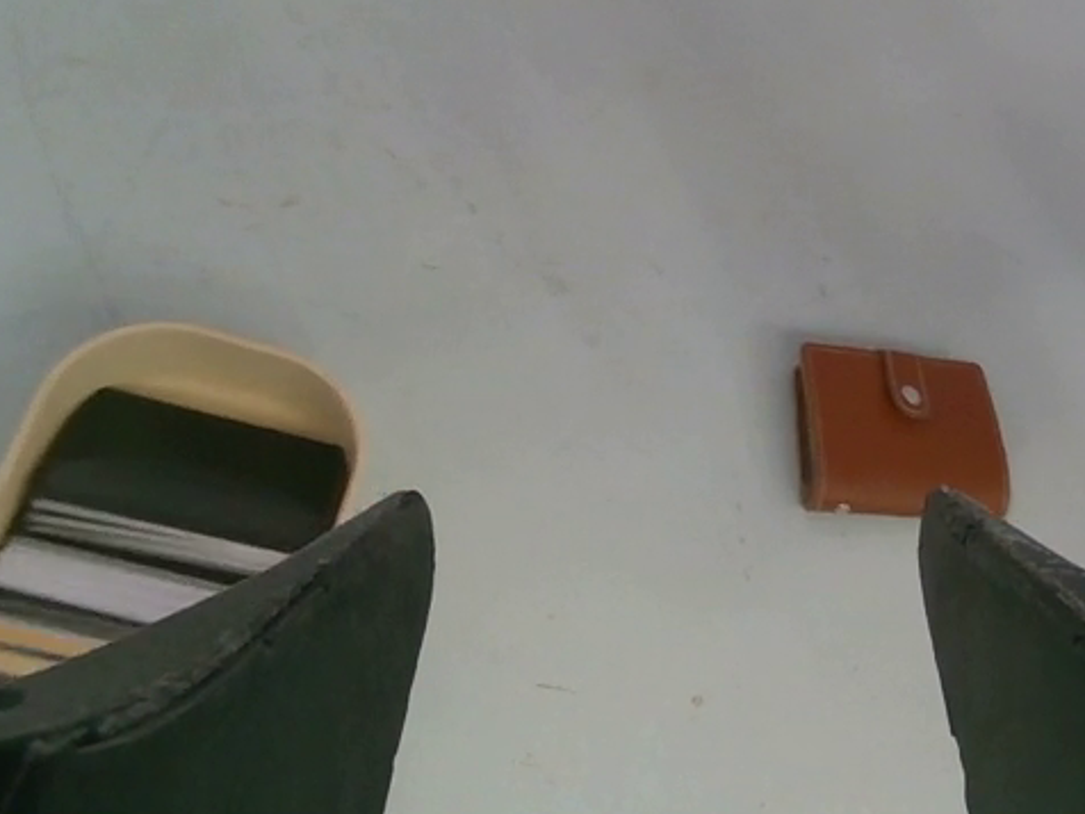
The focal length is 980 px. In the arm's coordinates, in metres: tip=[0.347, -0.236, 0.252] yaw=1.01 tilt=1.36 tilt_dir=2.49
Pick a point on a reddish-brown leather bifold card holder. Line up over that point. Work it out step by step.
Reddish-brown leather bifold card holder: pixel (896, 409)
Where the gripper would land: (442, 723)
Error right in the picture ≈ 0.189 m
Error up in the picture ≈ 0.145 m
Picture right, in the arm's axes = (cos(yaw), sin(yaw)) = (cos(1.01), sin(1.01)) = (0.532, 0.847)
Picture up, in the arm's axes = (-sin(yaw), cos(yaw)) = (-0.847, 0.532)
Move = error right × picture right + error up × picture up = 0.189 × (0.532, 0.847) + 0.145 × (-0.847, 0.532) = (-0.022, 0.237) m
Goal = tip + move = (0.347, -0.236) + (-0.022, 0.237) = (0.325, 0.001) m
Distance to move = √((-0.022)² + 0.237²) = 0.238 m
Already lined up (within 0.02 m)? 0.238 ≥ 0.02, so no
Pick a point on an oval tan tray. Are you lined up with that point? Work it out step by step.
Oval tan tray: pixel (192, 368)
Where the gripper would land: (442, 723)
Error right in the picture ≈ -0.103 m
Error up in the picture ≈ 0.112 m
Picture right, in the arm's axes = (cos(yaw), sin(yaw)) = (cos(1.01), sin(1.01)) = (0.532, 0.847)
Picture up, in the arm's axes = (-sin(yaw), cos(yaw)) = (-0.847, 0.532)
Move = error right × picture right + error up × picture up = -0.103 × (0.532, 0.847) + 0.112 × (-0.847, 0.532) = (-0.150, -0.028) m
Goal = tip + move = (0.347, -0.236) + (-0.150, -0.028) = (0.197, -0.264) m
Distance to move = √((-0.150)² + (-0.028)²) = 0.153 m
Lined up (within 0.02 m)? 0.153 ≥ 0.02, so no
